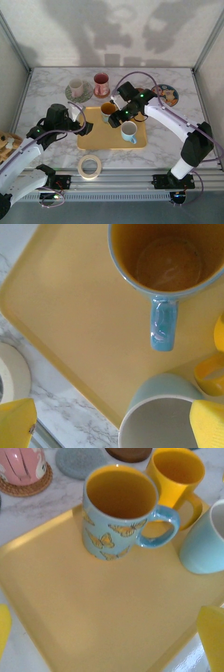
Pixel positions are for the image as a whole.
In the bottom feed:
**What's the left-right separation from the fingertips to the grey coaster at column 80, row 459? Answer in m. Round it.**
Left by 0.05 m.

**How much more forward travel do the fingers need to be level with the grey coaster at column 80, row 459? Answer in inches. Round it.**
Around 14 in.

